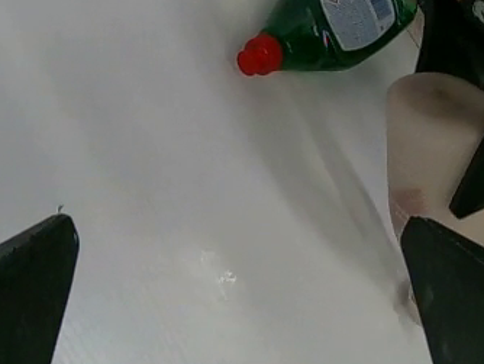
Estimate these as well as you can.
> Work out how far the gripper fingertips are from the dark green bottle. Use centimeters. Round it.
37 centimeters
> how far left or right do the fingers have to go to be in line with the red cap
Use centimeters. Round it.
Right by 1 centimeter
